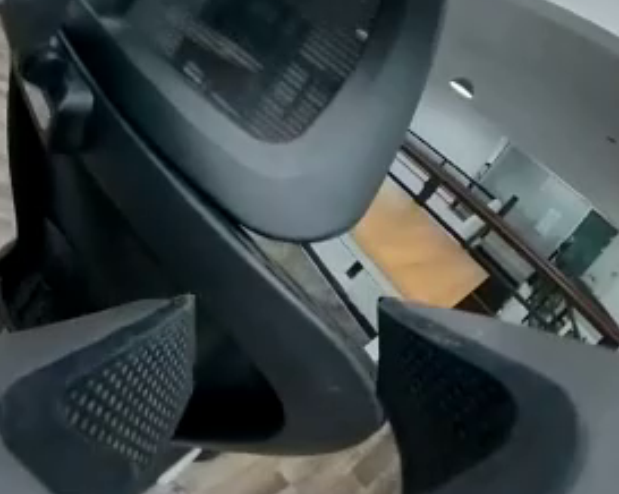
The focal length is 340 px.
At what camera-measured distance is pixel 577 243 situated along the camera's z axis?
20.450 ft

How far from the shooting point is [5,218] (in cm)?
112.7

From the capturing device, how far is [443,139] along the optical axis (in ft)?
21.48

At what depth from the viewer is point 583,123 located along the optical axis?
13.424 feet

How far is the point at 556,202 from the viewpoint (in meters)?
6.35
